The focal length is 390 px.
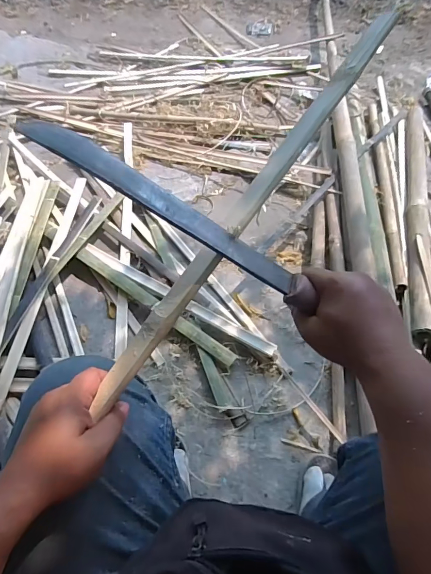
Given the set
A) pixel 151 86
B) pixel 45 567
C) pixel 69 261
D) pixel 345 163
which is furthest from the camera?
pixel 151 86

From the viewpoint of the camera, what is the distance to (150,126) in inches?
55.42

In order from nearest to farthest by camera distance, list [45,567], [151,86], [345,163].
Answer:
[45,567]
[345,163]
[151,86]

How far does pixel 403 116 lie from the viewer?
142.6cm

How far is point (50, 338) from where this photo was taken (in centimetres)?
90.0

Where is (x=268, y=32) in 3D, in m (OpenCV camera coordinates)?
(0.262, -1.259, 1.912)

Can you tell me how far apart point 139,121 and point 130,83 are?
288 millimetres

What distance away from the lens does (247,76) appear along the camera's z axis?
158.7cm

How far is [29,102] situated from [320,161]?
44.60 inches

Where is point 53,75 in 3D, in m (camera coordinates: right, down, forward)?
(-0.697, -0.911, 1.661)

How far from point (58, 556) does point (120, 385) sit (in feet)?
0.55

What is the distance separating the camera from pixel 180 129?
4.551ft

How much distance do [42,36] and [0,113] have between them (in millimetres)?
744

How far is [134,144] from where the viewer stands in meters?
1.33

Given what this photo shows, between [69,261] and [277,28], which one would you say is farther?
[277,28]

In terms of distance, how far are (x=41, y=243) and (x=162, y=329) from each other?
80.1 centimetres

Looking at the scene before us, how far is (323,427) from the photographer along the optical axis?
813 millimetres

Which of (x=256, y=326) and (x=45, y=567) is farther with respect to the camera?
(x=256, y=326)

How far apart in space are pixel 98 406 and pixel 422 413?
289 millimetres

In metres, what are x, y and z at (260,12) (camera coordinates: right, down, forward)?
(0.234, -1.438, 2.025)

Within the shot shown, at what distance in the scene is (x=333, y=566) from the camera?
30.9 centimetres

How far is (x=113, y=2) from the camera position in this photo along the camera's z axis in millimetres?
2084

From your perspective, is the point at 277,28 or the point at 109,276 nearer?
the point at 109,276
